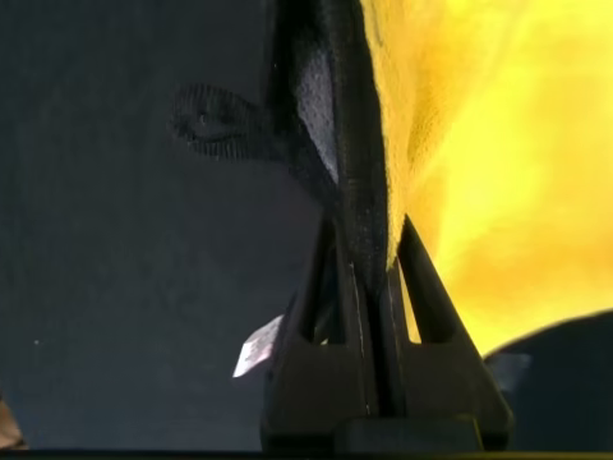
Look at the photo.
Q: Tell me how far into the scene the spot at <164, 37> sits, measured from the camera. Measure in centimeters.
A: Looks like 19.9 centimeters.
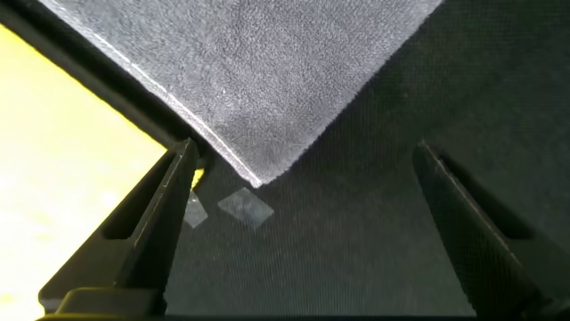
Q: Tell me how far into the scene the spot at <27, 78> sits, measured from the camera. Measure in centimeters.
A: Looks like 14.4 centimeters.
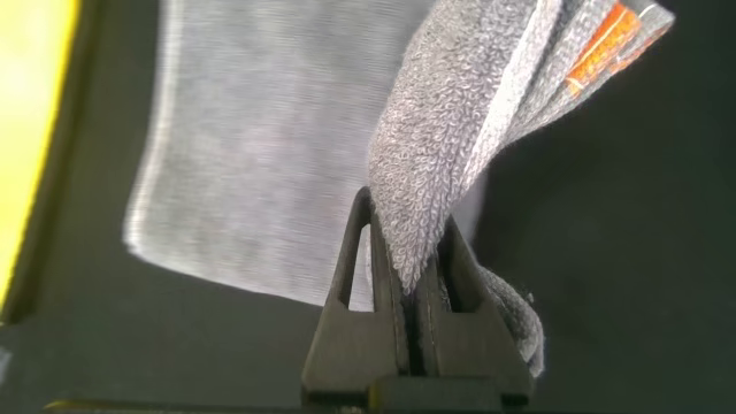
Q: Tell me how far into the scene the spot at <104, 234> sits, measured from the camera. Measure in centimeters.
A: Looks like 23.6 centimeters.
